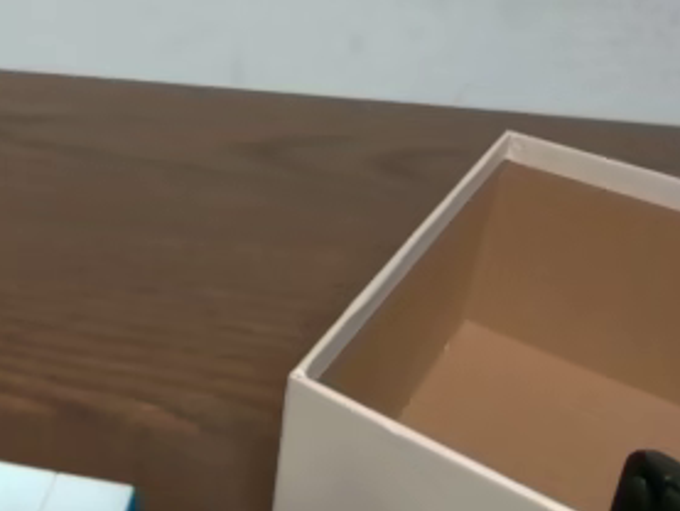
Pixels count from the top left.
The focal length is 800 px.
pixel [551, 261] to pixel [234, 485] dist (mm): 167
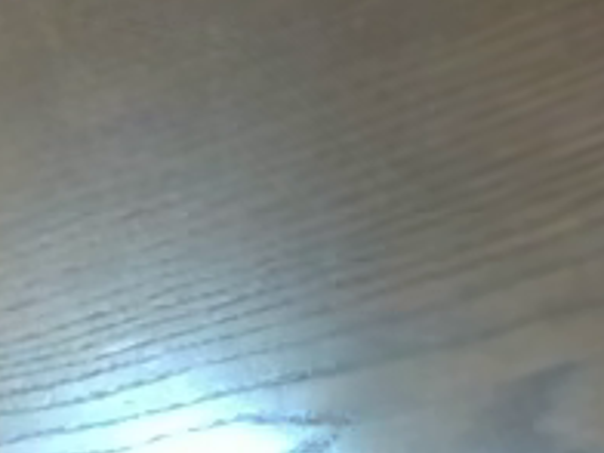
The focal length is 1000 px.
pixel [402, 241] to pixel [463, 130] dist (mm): 40
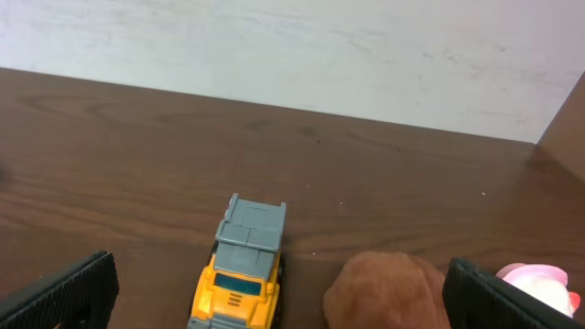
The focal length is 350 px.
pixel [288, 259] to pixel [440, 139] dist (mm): 421
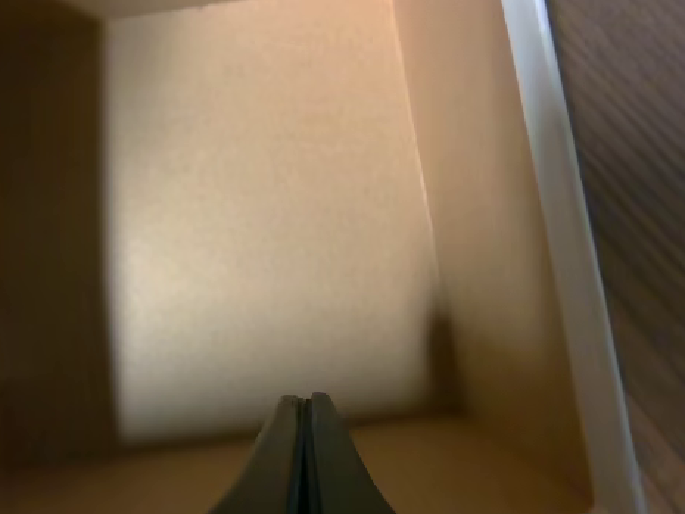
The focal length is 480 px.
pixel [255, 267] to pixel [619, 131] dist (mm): 157
